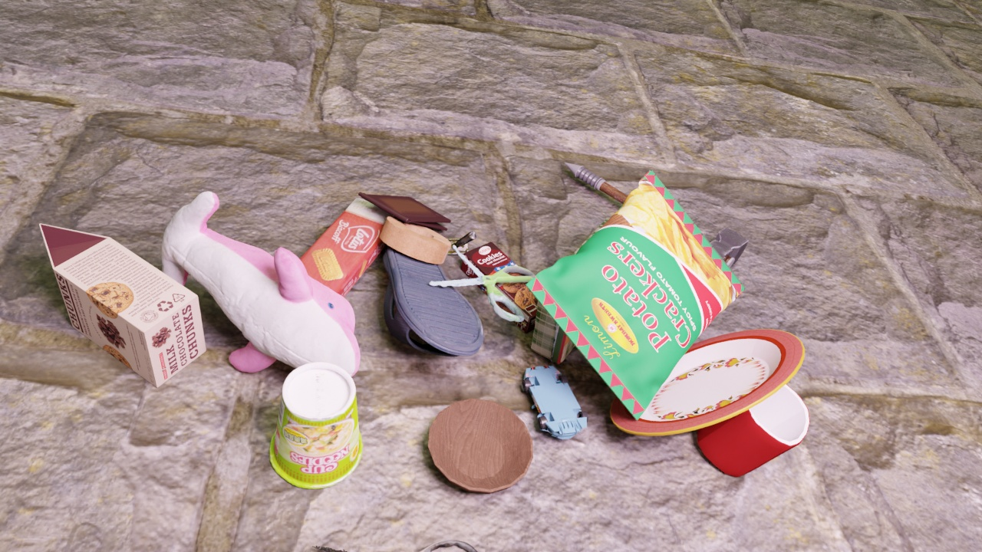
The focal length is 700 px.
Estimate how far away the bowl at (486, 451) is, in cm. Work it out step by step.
Endpoints: (427, 444), (533, 445)
True size ≈ 11.7 cm
Size in the image = √((533 - 427)² + (445 - 444)²) = 106 px
Depth = focal length × true size / size in the image = 700 × 11.7 / 106 = 77.3 cm
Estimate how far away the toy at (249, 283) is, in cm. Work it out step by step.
Endpoints: (172, 217), (353, 374)
True size ≈ 27.2 cm
Size in the image = √((353 - 172)² + (374 - 217)²) = 240 px
Depth = focal length × true size / size in the image = 700 × 27.2 / 240 = 79.3 cm
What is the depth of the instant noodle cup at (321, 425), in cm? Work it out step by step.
Endpoints: (315, 362), (315, 488)
True size ≈ 13.0 cm
Size in the image = 488 - 362 = 126 px
Depth = focal length × true size / size in the image = 700 × 13.0 / 126 = 72.2 cm
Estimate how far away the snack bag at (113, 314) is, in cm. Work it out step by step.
Endpoints: (40, 228), (206, 348)
True size ≈ 23.2 cm
Size in the image = √((206 - 40)² + (348 - 228)²) = 205 px
Depth = focal length × true size / size in the image = 700 × 23.2 / 205 = 79.2 cm
